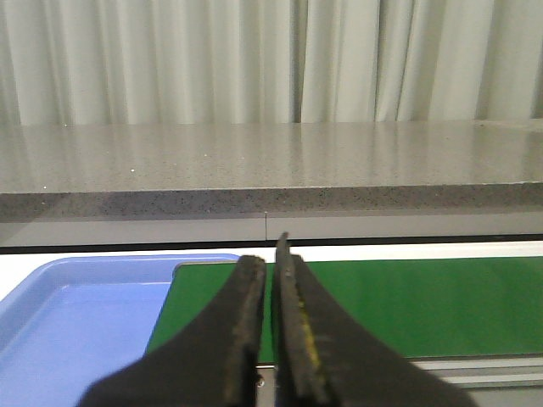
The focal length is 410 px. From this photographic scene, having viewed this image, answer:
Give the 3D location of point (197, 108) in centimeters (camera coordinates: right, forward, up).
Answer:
(-21.1, 117.4, 21.3)

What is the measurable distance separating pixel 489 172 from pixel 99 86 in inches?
37.71

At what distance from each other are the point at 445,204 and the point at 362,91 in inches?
24.69

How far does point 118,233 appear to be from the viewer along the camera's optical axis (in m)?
0.63

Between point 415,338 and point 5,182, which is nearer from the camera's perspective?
point 415,338

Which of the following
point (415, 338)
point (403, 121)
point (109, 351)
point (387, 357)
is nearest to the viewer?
point (387, 357)

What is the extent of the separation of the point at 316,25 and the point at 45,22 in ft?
2.26

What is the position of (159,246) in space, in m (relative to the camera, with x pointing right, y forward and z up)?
(-0.173, 0.641, -0.095)

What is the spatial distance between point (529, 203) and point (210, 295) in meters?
0.51

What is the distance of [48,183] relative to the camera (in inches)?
25.25

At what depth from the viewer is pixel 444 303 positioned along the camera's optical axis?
1.200 ft

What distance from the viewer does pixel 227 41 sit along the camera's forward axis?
110.8 centimetres

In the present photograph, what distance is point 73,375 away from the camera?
381mm

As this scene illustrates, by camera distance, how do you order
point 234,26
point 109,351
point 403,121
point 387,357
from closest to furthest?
point 387,357 < point 109,351 < point 234,26 < point 403,121

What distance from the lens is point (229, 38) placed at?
1105 millimetres

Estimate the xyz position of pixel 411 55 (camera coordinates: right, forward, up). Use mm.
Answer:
(383, 1149, 354)

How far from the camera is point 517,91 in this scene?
1213 millimetres

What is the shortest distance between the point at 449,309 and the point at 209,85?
93.9cm

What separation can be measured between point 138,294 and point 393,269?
0.991 ft

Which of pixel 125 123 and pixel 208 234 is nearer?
pixel 208 234

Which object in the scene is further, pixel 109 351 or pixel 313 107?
pixel 313 107

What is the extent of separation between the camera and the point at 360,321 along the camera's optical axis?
0.34 metres

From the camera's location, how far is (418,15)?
1116 millimetres
